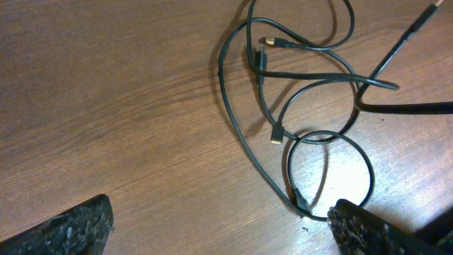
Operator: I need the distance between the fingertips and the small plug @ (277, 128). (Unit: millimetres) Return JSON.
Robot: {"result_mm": 233}
